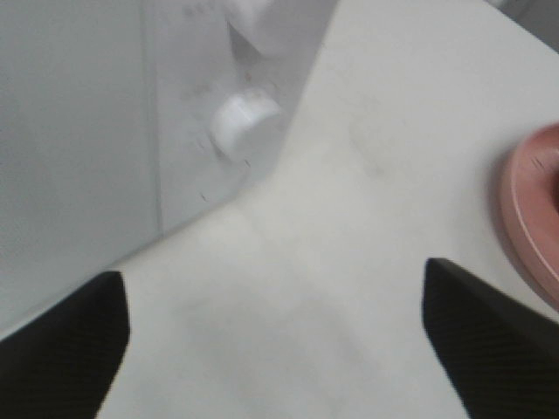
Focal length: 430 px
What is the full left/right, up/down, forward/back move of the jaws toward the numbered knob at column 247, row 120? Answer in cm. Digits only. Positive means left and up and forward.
(+1.3, +3.1, +10.4)
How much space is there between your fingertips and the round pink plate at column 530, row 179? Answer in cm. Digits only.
34.8
